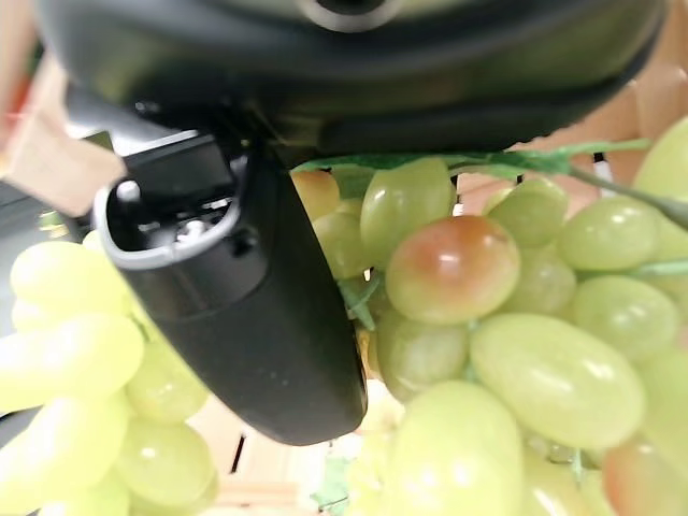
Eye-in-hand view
distance camera the spot at pixel (x=510, y=106)
Approx. 5.4 centimetres

Need the closer of the spot at pixel (x=234, y=230) and the spot at pixel (x=619, y=254) to the camera.
The spot at pixel (x=234, y=230)

In this picture, how far from the camera is the spot at pixel (x=316, y=288)?
Approx. 6.8 centimetres

How far back from the lens is the spot at pixel (x=331, y=427)?
Approx. 8.5 centimetres

distance camera the spot at pixel (x=88, y=261)
Approx. 8.1 centimetres

